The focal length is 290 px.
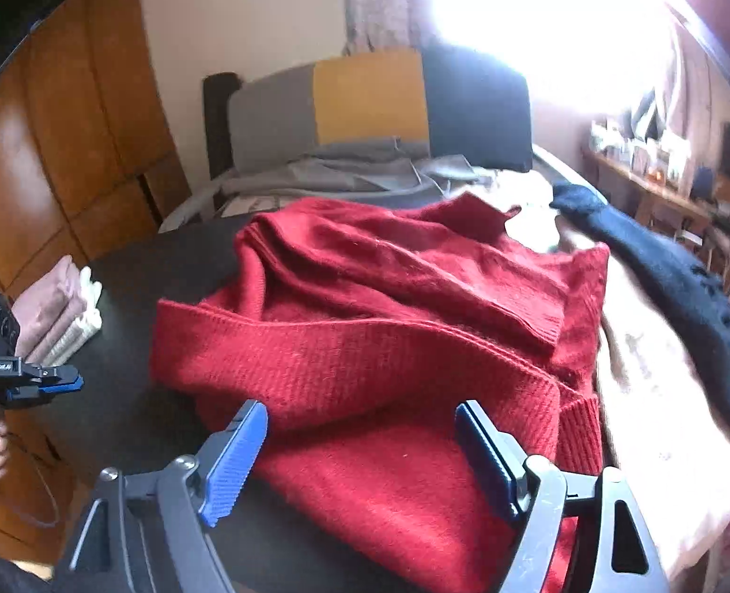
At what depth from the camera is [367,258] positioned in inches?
11.34

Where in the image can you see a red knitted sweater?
(408, 323)

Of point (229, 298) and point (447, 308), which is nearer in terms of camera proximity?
point (447, 308)

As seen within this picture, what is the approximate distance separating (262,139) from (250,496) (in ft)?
3.681

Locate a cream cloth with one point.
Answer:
(644,393)

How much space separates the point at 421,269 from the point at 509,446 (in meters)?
0.200

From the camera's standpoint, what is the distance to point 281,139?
933 millimetres

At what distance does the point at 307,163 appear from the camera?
84.1 centimetres

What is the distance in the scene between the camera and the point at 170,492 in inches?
1.90

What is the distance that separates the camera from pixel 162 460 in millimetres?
179

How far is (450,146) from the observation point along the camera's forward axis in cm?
85.2

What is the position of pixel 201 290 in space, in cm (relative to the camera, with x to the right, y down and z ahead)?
(-23.1, -1.3, 36.6)

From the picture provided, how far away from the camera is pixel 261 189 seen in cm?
84.9

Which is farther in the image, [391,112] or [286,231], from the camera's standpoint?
[391,112]

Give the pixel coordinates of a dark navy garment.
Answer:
(644, 257)

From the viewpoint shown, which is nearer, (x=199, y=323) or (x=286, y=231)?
(x=199, y=323)

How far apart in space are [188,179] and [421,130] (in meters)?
1.297

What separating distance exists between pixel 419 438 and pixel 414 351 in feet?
0.188

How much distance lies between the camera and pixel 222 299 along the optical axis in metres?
0.305

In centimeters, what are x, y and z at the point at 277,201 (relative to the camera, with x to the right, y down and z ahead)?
(-25.5, -28.4, 80.1)
